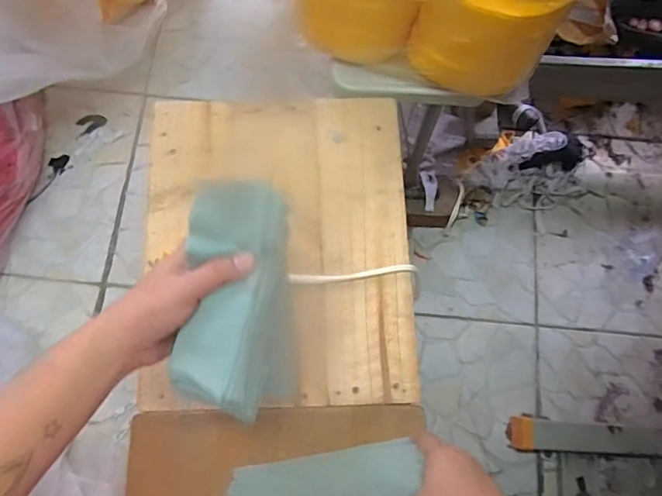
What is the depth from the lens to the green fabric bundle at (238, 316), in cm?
41.5
